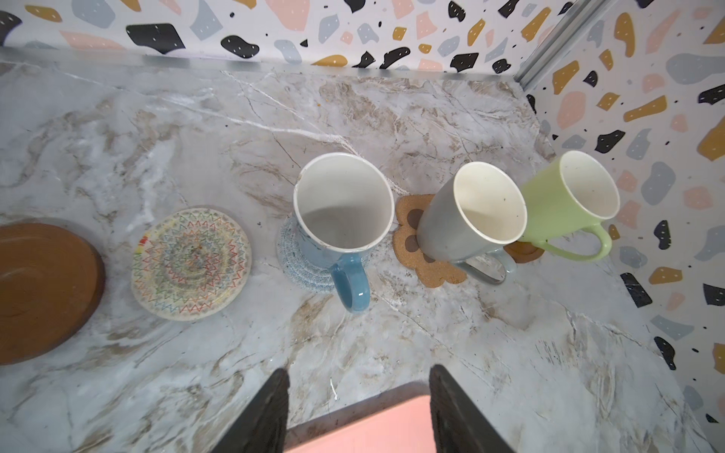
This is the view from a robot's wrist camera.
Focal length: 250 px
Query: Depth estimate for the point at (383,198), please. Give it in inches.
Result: 8.6 in.
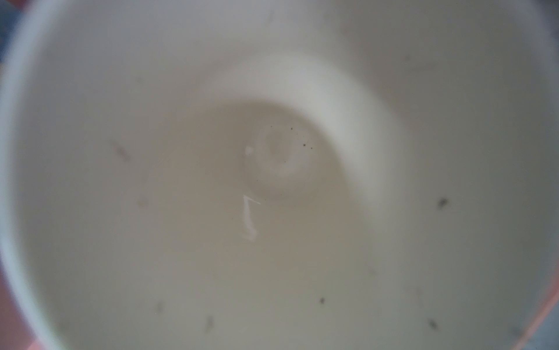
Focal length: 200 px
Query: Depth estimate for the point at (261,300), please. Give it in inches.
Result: 3.9 in.
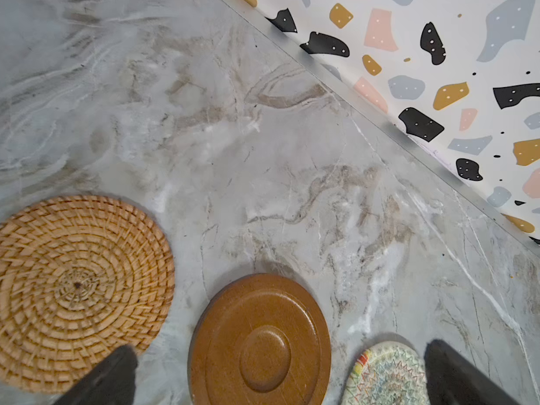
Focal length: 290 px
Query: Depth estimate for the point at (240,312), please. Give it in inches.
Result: 8.4 in.
